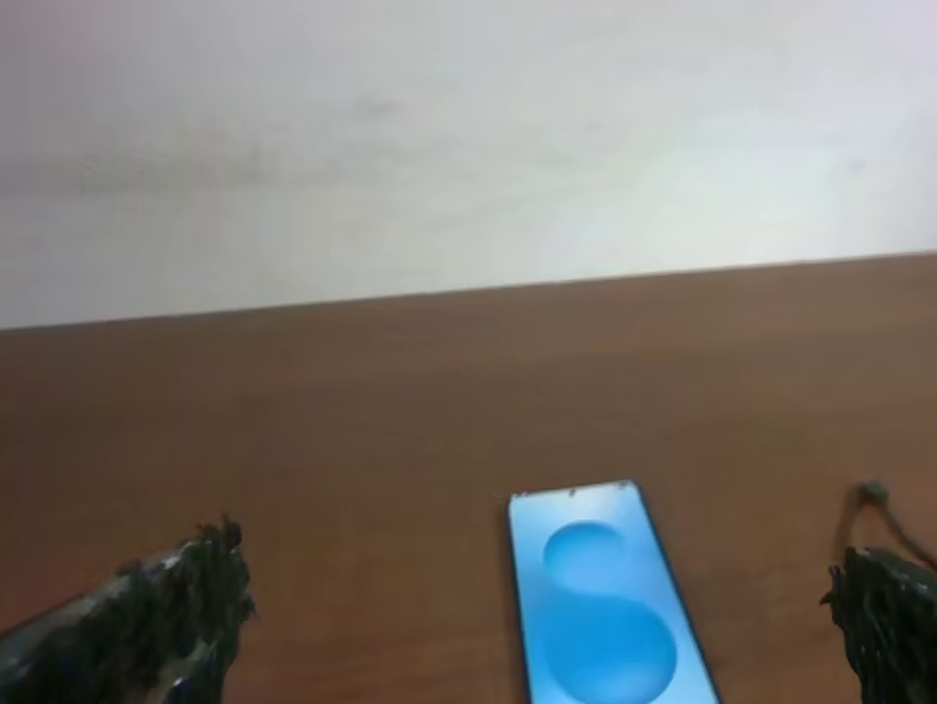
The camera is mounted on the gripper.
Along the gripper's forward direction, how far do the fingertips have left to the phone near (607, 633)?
129 mm along the approach axis.

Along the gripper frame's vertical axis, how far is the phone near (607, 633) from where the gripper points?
Shift 167 mm down.

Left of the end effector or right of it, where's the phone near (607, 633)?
That's right.

